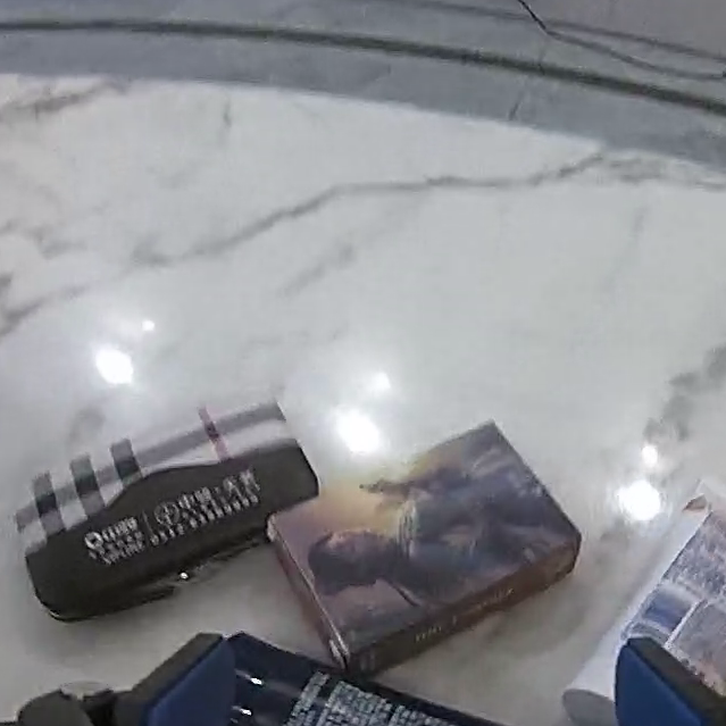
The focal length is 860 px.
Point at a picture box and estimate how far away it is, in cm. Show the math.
Location: (427, 543)
Edge pixels: (301, 605), (542, 484)
Apparent size = √((542 - 301)² + (605 - 484)²) = 270 px
Real size ≈ 8.9 cm
Distance = focal length · real size / apparent size = 860 · 8.9 / 270 = 28.3 cm
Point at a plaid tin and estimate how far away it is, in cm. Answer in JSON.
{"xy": [163, 458], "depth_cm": 29.2}
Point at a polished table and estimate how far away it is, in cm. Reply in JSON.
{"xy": [330, 252], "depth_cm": 39.6}
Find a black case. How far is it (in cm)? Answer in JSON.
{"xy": [180, 531], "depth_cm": 27.5}
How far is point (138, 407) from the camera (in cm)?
33.5
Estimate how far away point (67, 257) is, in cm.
39.8
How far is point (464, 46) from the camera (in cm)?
142.5
